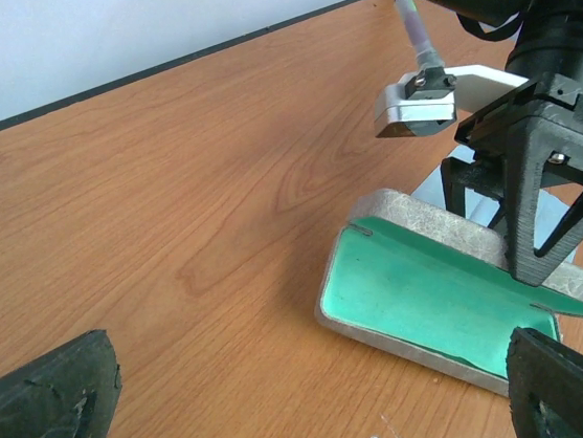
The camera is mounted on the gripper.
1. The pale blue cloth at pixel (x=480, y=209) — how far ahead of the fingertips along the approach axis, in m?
0.261 m
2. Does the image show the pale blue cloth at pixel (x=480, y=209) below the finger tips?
no
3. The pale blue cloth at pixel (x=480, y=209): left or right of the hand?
right
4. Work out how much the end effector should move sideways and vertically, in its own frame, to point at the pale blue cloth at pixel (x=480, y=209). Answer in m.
0.154 m to the right, 0.084 m down
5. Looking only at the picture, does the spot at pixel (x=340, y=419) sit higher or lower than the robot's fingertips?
lower
